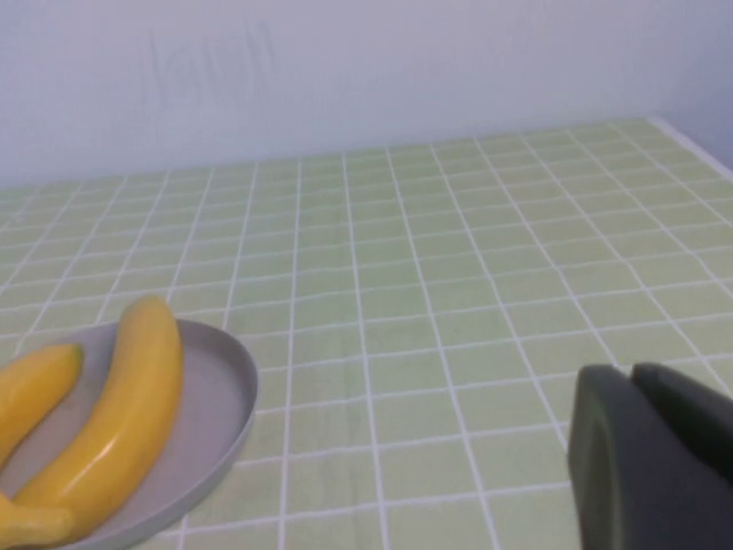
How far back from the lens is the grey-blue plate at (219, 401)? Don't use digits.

Forty centimetres

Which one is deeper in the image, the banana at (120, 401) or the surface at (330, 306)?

The surface at (330, 306)

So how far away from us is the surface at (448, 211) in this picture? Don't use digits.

Fifty-nine centimetres

